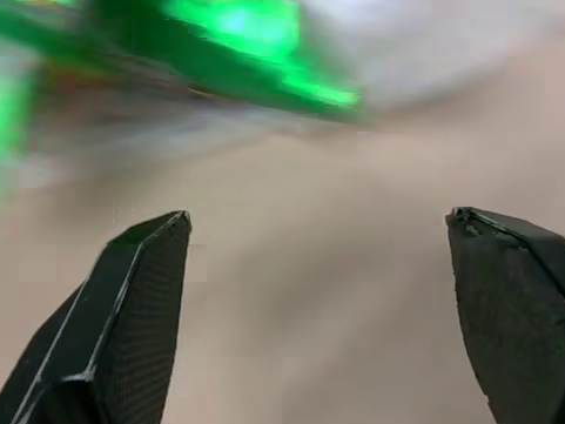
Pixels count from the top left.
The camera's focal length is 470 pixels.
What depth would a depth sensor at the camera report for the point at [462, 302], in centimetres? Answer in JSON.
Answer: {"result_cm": 9.3}
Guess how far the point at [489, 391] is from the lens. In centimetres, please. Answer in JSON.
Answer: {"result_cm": 8.0}
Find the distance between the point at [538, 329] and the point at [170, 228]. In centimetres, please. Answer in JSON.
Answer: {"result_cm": 6.3}
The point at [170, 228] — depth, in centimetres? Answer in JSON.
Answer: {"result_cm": 8.9}
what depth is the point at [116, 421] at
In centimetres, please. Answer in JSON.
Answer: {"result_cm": 6.1}
